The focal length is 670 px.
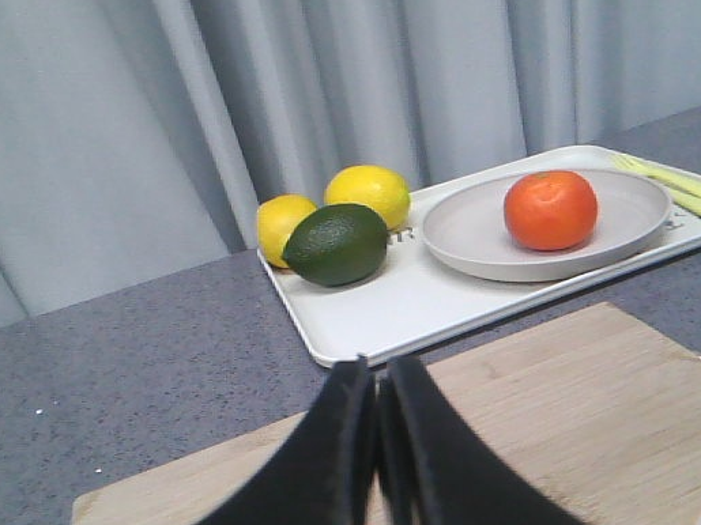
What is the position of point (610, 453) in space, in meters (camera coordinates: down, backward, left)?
(0.088, -0.309, -0.120)

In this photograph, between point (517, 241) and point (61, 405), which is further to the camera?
point (517, 241)

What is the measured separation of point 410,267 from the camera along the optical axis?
550 mm

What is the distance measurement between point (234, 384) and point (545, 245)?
24.7 cm

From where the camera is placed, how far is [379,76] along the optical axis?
0.66 metres

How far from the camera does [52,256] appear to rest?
0.62 metres

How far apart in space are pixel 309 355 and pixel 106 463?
140 mm

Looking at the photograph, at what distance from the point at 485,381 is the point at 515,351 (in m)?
0.03

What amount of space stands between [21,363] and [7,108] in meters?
0.21

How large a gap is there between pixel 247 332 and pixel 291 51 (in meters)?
0.29

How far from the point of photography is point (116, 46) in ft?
1.88

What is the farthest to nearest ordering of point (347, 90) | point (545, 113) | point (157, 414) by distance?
point (545, 113) > point (347, 90) > point (157, 414)

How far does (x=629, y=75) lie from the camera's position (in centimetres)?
78.6

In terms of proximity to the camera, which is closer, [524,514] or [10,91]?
[524,514]

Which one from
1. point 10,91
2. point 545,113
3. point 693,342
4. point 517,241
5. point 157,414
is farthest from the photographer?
point 545,113

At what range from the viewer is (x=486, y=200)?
0.63m

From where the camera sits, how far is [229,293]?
0.59 meters

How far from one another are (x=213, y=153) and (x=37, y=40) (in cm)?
16.8

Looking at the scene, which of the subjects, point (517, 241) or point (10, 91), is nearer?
point (517, 241)

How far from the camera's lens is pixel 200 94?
60.4 cm

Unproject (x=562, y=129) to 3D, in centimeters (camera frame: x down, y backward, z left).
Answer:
(-15.4, -76.2, -24.6)

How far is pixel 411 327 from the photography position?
46.3 centimetres

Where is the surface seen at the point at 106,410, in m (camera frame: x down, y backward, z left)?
(0.099, -0.459, 0.163)
